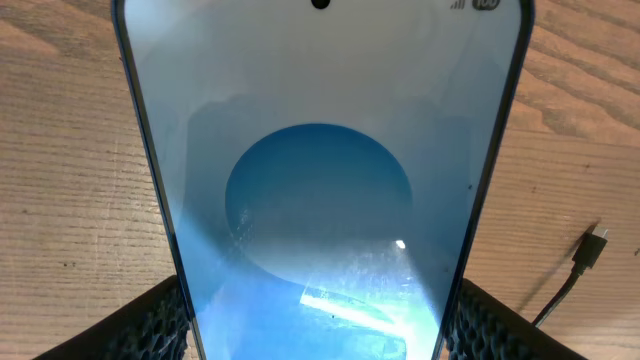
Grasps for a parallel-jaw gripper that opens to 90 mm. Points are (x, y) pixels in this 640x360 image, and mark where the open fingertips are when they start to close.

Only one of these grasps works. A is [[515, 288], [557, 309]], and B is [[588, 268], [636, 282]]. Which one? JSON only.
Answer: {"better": "A", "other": "misses"}

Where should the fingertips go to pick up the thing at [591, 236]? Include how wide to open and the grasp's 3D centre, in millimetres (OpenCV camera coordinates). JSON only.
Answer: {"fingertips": [[548, 250], [594, 272]], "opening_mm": 54, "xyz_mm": [177, 58, 228]}

